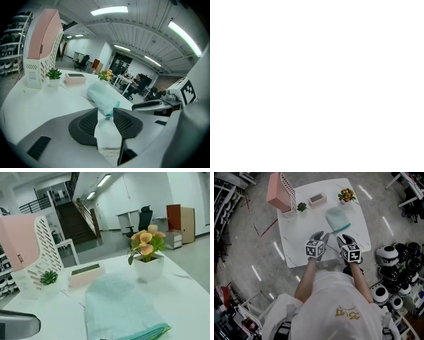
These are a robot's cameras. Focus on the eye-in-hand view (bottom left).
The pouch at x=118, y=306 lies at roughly 23 centimetres from the camera.
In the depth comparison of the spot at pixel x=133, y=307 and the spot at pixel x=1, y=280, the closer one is the spot at pixel x=133, y=307.
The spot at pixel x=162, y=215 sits 314 centimetres from the camera.
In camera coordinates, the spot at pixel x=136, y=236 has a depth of 34 centimetres.
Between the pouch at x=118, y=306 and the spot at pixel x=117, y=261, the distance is 34 centimetres.
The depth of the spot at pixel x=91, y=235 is 523 centimetres.
